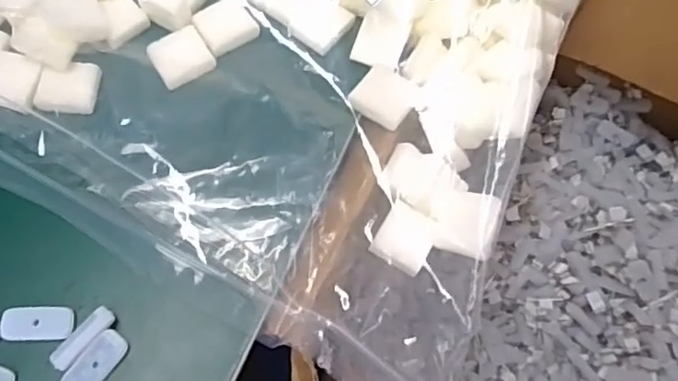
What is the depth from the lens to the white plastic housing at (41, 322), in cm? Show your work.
Opposite edges: (0, 325), (74, 323)
True span parallel to the image plane ≈ 4.7 cm
Span in the image = √((74 − 0)² + (325 − 323)²) = 74 px
Focal length ≈ 590 px
Distance from the camera = focal length × true span / span in the image = 590 × 4.7 / 74 = 37.5 cm
